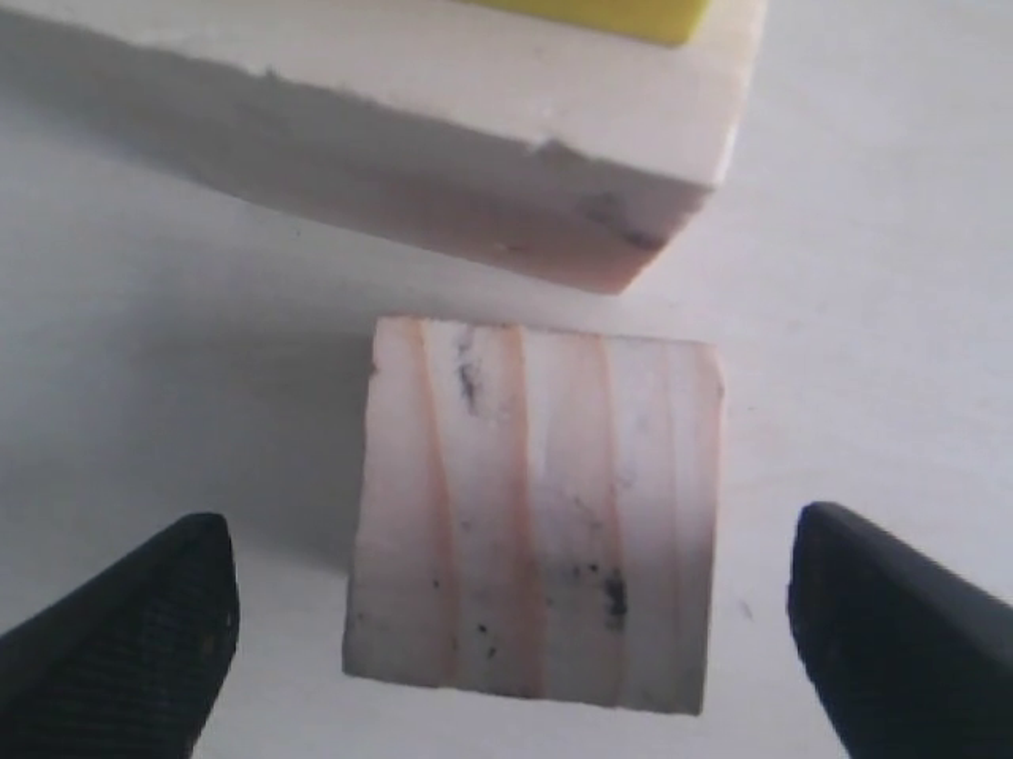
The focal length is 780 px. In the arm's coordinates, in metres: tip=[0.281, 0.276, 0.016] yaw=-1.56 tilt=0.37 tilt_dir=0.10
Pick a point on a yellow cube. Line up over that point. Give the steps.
Yellow cube: at (667, 22)
Going straight down, the gripper lands at: (514, 567)
Offset right in the picture ≈ 0.014 m
Offset up in the picture ≈ 0.064 m
Picture right, in the arm's axes = (cos(yaw), sin(yaw)) = (cos(-1.56), sin(-1.56)) = (0.011, -1.000)
Picture up, in the arm's axes = (-sin(yaw), cos(yaw)) = (1.000, 0.011)
Move = offset right × picture right + offset up × picture up = 0.014 × (0.011, -1.000) + 0.064 × (1.000, 0.011) = (0.064, -0.013) m
Goal = tip + move = (0.281, 0.276) + (0.064, -0.013) = (0.345, 0.263) m
Length of the move = √(0.064² + (-0.013)²) = 0.065 m
Lined up before moving (within 0.02 m)? 0.065 ≥ 0.02, so no
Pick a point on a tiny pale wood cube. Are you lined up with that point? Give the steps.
Tiny pale wood cube: at (535, 538)
Going straight down, the gripper lands at: (514, 567)
Offset right in the picture ≈ 0.003 m
Offset up in the picture ≈ 0.008 m
Picture right, in the arm's axes = (cos(yaw), sin(yaw)) = (cos(-1.56), sin(-1.56)) = (0.011, -1.000)
Picture up, in the arm's axes = (-sin(yaw), cos(yaw)) = (1.000, 0.011)
Move = offset right × picture right + offset up × picture up = 0.003 × (0.011, -1.000) + 0.008 × (1.000, 0.011) = (0.008, -0.003) m
Goal = tip + move = (0.281, 0.276) + (0.008, -0.003) = (0.289, 0.273) m
Length of the move = √(0.008² + (-0.003)²) = 0.009 m
Lined up (within 0.02 m)? 0.009 < 0.02, so yes
